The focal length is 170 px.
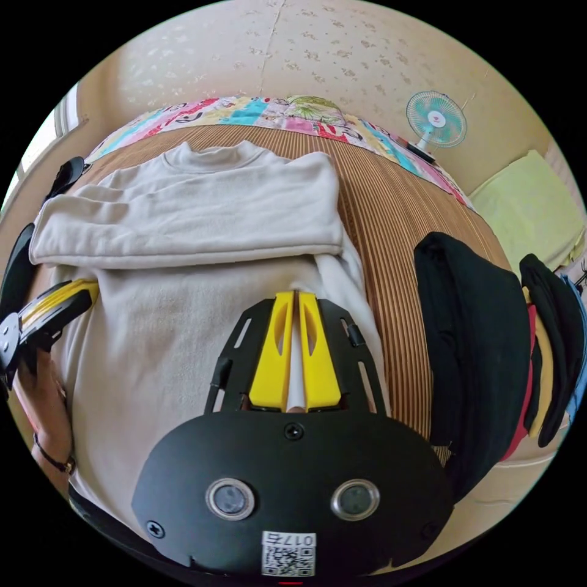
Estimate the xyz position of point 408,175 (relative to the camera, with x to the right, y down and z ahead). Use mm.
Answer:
(367, -391, 383)

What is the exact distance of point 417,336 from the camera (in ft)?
0.55

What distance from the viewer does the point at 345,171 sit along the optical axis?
0.28m

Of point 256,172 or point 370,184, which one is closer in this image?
point 256,172

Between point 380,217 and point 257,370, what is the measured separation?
0.909 feet

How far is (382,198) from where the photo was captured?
0.26m

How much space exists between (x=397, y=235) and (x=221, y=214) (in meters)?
0.25

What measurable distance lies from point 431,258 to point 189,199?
1.032 feet

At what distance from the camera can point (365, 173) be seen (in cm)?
29.8

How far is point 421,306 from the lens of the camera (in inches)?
7.08

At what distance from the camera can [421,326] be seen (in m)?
0.17

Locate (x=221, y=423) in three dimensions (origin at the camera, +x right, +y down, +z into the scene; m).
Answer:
(-0.023, 0.040, 0.044)

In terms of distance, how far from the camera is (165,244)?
0.411 ft

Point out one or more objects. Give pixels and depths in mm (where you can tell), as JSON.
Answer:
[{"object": "bamboo mat", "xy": [398, 245], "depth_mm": 218}, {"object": "pale green cushion", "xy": [526, 207]}, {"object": "white long sleeve", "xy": [183, 245], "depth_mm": 129}, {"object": "patchwork quilt", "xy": [257, 113]}, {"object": "small round fan", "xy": [435, 118]}]

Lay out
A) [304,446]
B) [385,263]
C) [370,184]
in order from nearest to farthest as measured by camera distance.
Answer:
[304,446], [385,263], [370,184]

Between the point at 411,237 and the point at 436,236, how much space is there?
7.8 centimetres

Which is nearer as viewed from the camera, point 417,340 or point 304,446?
point 304,446

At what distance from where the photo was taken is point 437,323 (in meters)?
0.16
